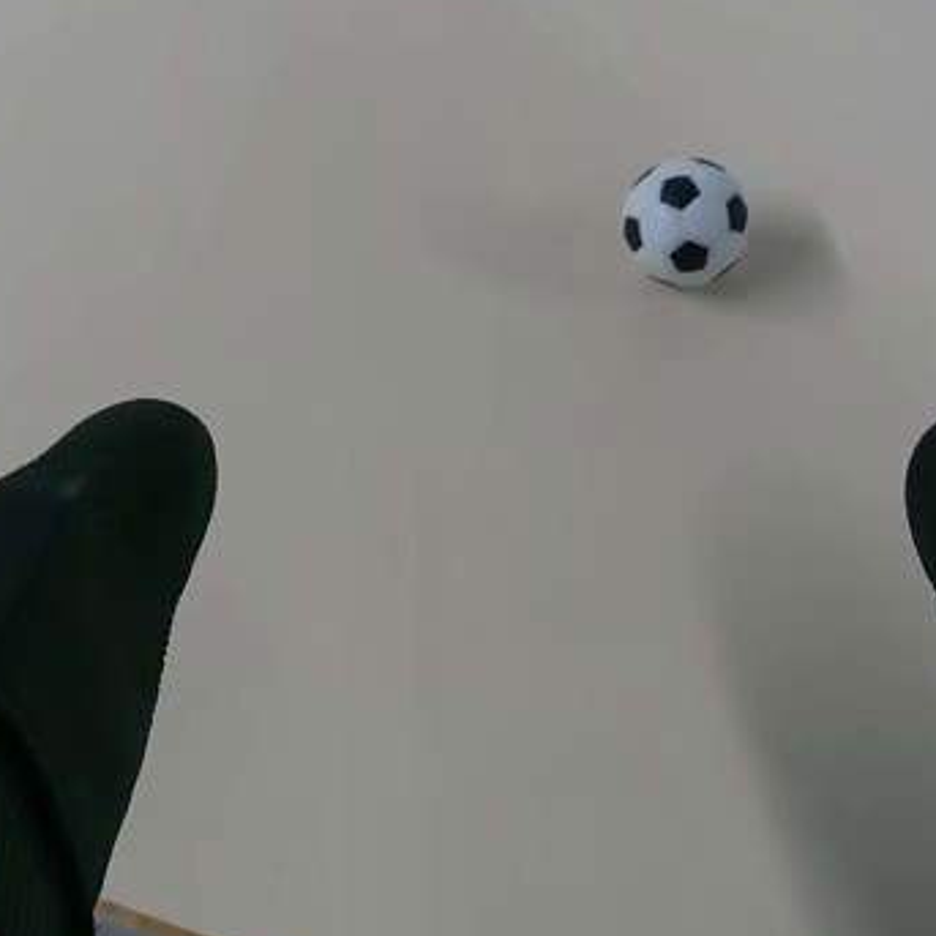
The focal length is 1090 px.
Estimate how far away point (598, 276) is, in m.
0.203
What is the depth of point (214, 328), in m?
0.213
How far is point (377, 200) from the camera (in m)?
0.226
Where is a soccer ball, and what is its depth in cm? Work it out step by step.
Position in the image: (683, 206)
Edges: (684, 159), (684, 285)
Apparent size = 285 - 159 = 126 px
Actual size: about 2.3 cm
Distance = focal length * actual size / apparent size = 1090 * 2.3 / 126 = 19.9 cm
